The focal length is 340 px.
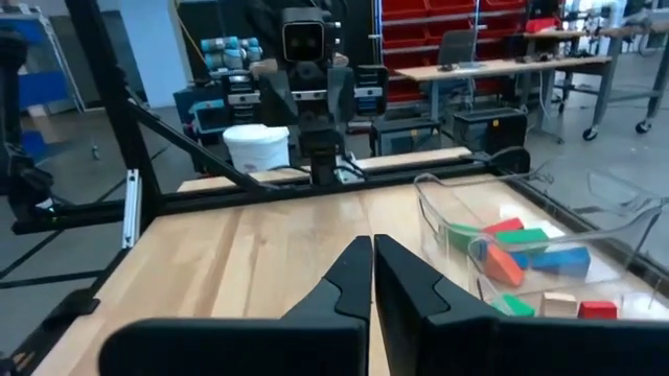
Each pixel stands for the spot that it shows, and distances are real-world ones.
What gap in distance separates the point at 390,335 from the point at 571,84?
4.471 m

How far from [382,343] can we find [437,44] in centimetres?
399.7

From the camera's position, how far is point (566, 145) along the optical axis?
3.086 m

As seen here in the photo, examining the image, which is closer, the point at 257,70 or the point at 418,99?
the point at 257,70

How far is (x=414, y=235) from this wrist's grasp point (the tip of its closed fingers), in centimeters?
45.3

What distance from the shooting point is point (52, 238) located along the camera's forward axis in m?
2.291

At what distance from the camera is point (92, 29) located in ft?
1.785

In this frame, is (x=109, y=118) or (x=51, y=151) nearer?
(x=109, y=118)

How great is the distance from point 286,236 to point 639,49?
4711mm

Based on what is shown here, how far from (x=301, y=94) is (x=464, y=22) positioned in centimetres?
405.8

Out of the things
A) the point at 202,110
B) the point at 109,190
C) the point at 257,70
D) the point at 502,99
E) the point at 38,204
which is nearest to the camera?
the point at 257,70

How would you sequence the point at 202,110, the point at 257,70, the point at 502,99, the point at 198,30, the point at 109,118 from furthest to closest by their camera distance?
the point at 502,99, the point at 198,30, the point at 202,110, the point at 109,118, the point at 257,70

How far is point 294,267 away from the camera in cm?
49.5

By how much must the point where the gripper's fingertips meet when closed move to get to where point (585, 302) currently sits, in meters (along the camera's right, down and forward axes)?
(0.245, 0.098, 0.236)

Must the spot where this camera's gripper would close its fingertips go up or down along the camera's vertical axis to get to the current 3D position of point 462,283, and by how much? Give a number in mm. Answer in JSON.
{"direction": "down", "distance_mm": 102}

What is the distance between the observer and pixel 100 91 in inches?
22.76

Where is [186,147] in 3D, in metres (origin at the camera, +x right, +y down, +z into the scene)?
(-0.282, -0.078, 0.639)

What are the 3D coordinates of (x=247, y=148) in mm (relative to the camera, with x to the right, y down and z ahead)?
(-550, -248, 2100)

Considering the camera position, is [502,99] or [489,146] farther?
[502,99]

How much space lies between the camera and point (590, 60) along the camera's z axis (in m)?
2.930

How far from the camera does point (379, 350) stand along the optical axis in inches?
13.96

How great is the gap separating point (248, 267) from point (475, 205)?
40.6 cm

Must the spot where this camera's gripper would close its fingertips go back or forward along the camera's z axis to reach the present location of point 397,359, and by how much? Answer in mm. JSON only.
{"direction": "back", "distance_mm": 35}

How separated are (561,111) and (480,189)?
400.9 centimetres

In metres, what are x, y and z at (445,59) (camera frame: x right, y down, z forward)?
(1.154, -1.373, 3.578)

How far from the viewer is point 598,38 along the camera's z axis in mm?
3035

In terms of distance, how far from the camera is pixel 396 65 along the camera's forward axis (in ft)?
12.585
